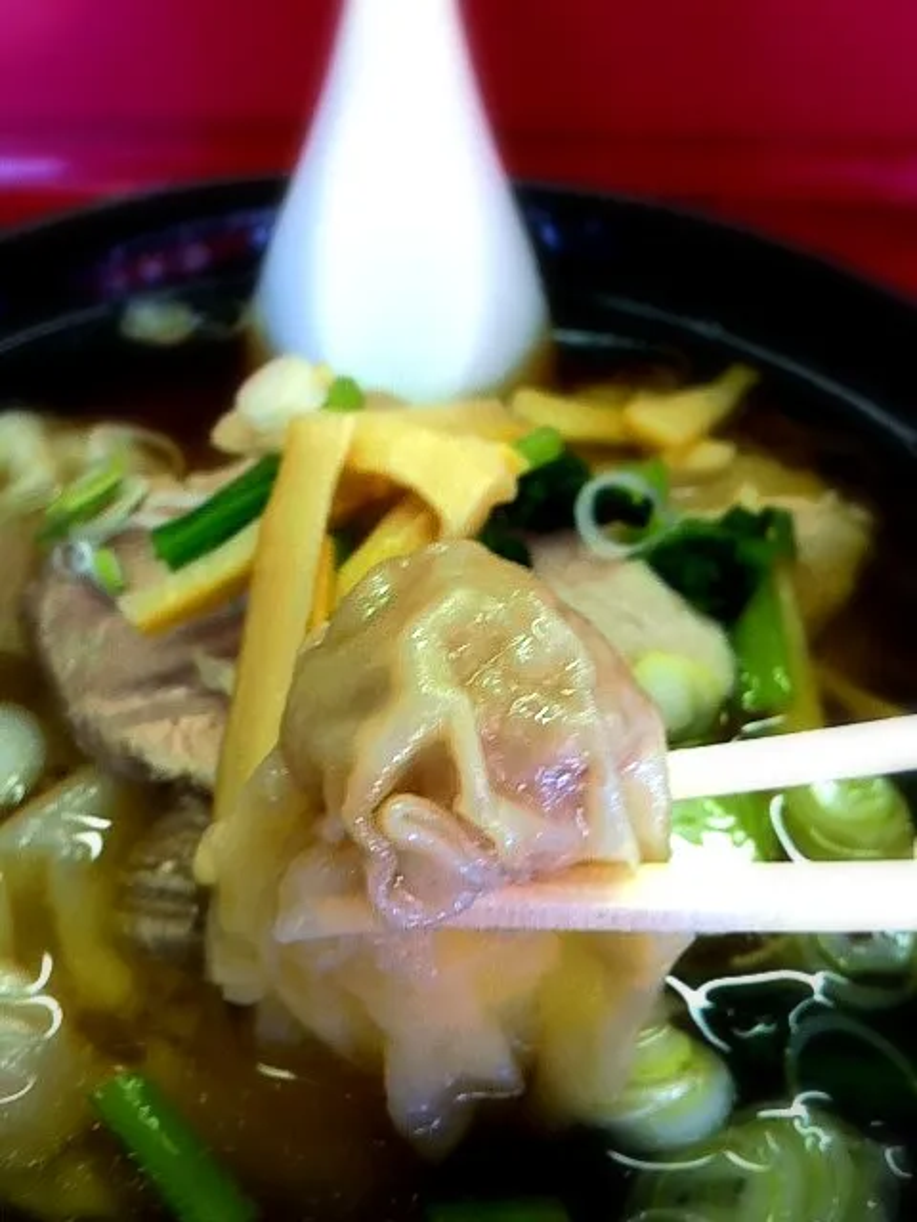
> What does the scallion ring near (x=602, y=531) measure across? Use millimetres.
14 mm
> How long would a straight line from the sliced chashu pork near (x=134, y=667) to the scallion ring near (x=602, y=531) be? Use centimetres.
7.4 cm
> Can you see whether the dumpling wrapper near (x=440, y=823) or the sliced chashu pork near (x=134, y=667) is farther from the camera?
the sliced chashu pork
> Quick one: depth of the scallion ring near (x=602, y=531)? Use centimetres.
36.0 cm
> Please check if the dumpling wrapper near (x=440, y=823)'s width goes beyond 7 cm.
no
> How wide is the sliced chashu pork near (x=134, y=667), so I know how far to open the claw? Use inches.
1.4 in
